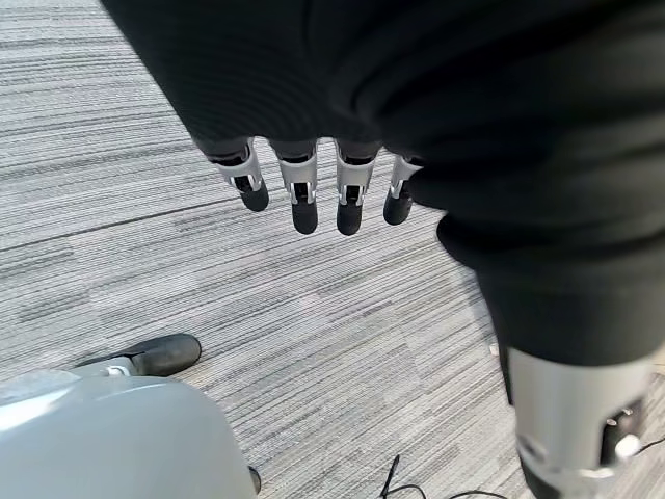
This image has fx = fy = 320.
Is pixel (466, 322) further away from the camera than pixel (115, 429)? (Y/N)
Y

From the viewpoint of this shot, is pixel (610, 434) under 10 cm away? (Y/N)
Y

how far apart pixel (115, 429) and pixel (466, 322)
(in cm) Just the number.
76.4

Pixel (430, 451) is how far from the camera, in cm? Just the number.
72.6

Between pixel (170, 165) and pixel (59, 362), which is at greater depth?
pixel (170, 165)

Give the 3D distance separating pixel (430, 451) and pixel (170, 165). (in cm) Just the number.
79.9

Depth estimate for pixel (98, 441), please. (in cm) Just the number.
16.7

